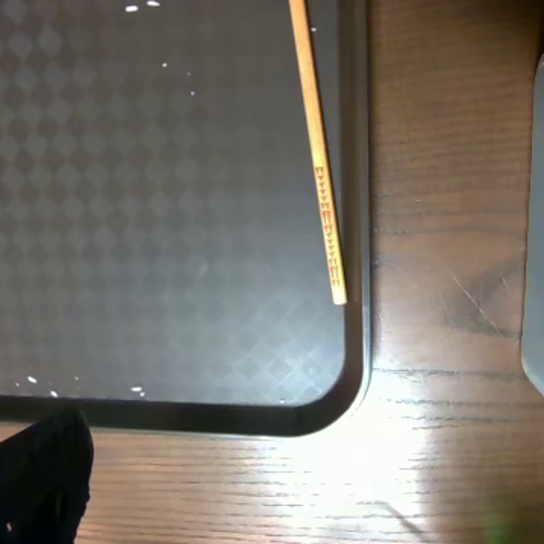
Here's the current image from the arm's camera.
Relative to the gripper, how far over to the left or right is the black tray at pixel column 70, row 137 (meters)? 0.135 meters to the left, more or less.
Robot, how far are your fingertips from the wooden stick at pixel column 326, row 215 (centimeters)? approx 17.5 centimeters
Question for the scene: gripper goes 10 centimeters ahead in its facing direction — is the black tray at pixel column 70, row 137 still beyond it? Yes.
